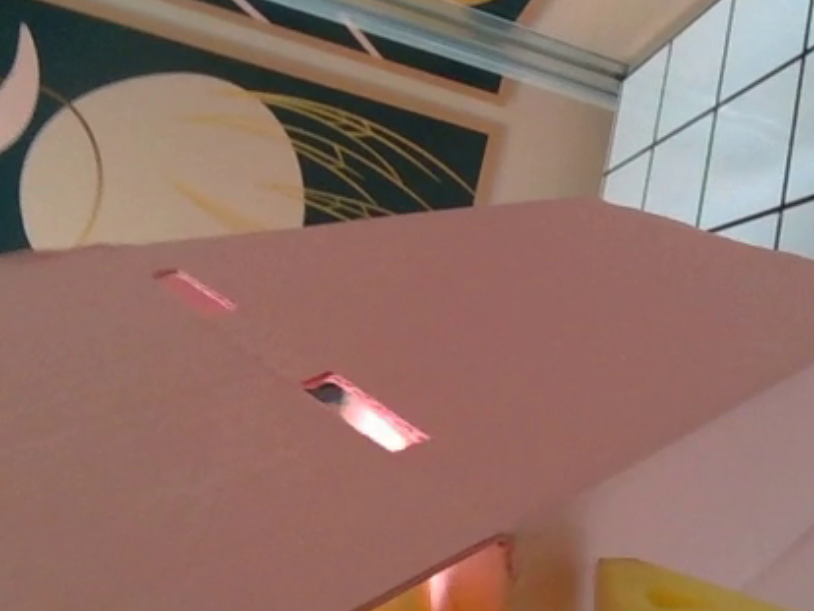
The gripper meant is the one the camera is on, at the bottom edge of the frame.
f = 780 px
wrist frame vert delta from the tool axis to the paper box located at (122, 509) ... 2cm up.
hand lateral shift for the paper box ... 4cm left.
